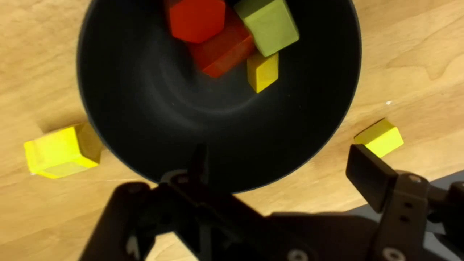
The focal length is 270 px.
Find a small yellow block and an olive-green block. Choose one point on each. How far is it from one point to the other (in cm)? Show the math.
Small yellow block: pixel (264, 70), depth: about 19.5 cm
Olive-green block: pixel (273, 29), depth: about 16.9 cm
Offset in the image plane: about 2.0 cm
Depth offset = 19.5 - 16.9 = 2.6 cm
Distance = sqrt(offset in the image plane^2 + depth offset^2) = sqrt(2.0^2 + 2.6^2) = 3.3 cm
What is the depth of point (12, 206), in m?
0.265
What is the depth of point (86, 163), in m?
0.216
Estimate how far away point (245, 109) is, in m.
0.233
